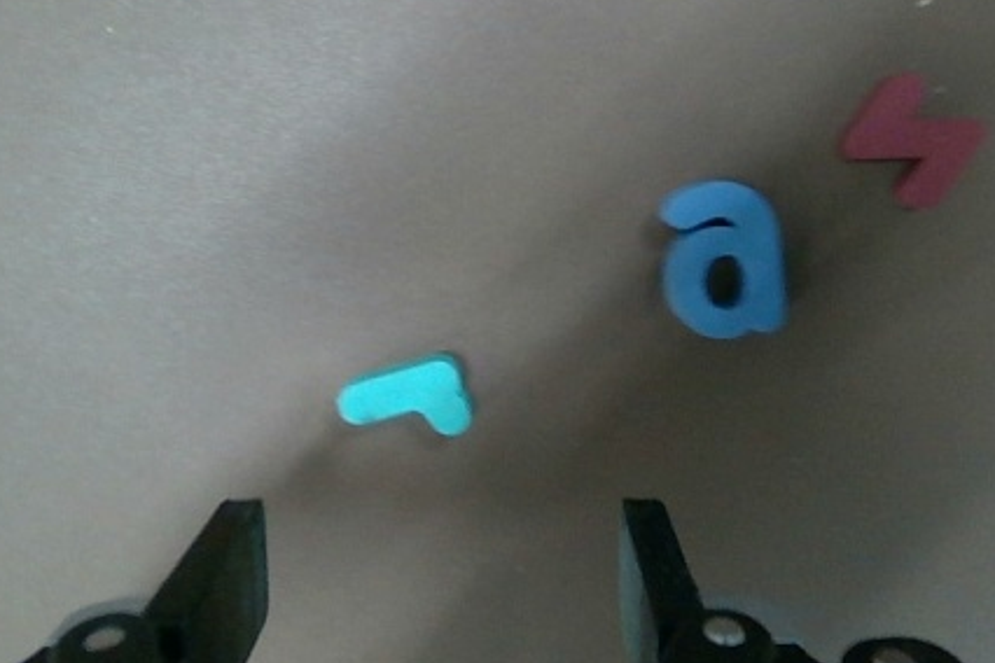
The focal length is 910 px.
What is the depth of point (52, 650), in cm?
11.1
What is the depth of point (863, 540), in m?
0.203
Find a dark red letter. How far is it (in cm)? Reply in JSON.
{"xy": [909, 138], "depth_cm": 19.2}
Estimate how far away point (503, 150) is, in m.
0.192
